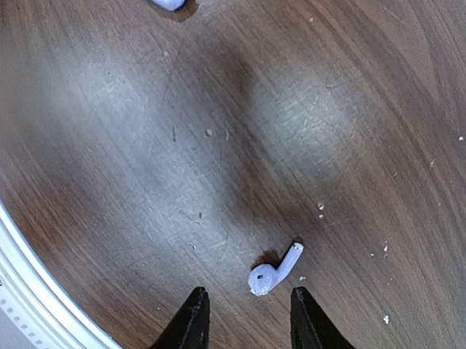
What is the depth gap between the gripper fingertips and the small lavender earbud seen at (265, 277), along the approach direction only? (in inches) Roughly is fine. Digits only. 1
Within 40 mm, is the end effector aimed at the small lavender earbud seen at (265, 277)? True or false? true
